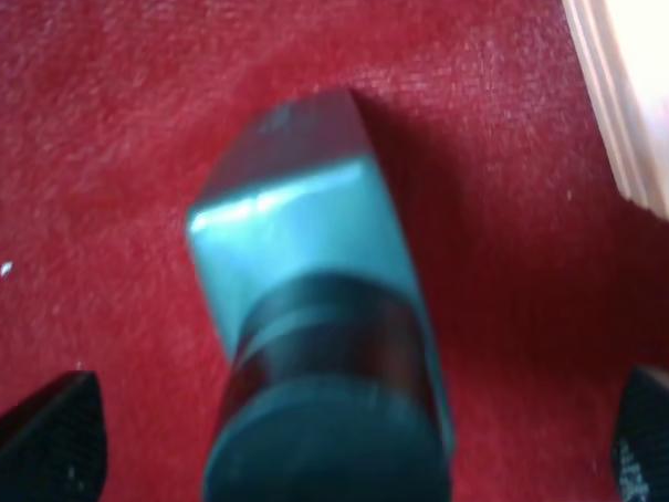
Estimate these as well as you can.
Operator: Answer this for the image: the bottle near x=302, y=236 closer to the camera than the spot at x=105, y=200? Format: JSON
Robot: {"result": true}
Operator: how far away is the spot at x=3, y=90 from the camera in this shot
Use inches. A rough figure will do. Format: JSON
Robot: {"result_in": 8}
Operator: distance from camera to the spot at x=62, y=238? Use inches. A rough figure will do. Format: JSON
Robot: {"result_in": 8}
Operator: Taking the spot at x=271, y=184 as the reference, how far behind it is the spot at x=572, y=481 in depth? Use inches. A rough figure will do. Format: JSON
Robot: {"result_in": 6}
